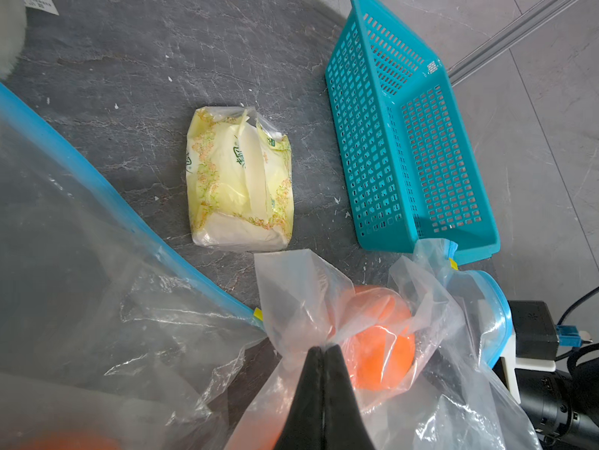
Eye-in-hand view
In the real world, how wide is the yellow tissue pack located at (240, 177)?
Close to 94 mm.

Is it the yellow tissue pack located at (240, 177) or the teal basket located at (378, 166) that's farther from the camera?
The teal basket sits farther back.

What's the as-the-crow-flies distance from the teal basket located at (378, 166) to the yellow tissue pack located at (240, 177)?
~166 mm

